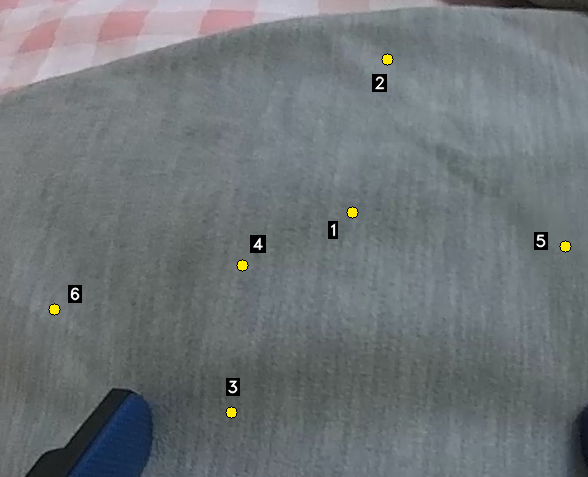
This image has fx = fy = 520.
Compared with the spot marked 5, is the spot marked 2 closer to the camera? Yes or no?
No
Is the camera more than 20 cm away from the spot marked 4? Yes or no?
No
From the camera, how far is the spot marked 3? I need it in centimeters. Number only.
10.1
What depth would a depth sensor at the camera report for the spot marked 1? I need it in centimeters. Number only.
11.7
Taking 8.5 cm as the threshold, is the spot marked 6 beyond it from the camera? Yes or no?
Yes
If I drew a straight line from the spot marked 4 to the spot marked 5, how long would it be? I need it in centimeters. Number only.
7.4
